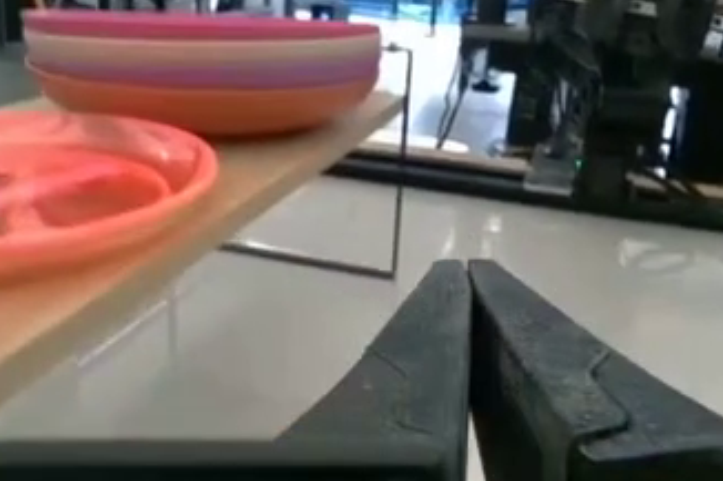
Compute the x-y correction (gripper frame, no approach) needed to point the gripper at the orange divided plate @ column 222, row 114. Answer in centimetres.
You'd move 9.6 centimetres left and 3.1 centimetres down.

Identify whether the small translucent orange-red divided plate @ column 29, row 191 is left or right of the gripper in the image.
Should be left.

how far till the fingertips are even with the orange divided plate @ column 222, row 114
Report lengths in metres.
0.232 metres ahead.

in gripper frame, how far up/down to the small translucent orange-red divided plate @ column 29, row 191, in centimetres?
Move 4.1 centimetres down.

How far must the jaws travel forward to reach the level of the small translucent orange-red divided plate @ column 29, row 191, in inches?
6.0 inches more.

